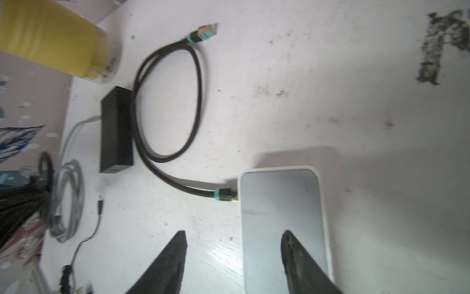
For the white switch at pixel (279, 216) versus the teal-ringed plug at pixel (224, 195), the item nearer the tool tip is the white switch.
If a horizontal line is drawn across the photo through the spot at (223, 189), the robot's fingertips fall below it.
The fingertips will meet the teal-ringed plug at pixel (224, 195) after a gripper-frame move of 0.4 inches to the left, 1.2 inches down and 2.6 inches forward.
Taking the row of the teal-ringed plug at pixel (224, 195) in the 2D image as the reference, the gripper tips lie below it.
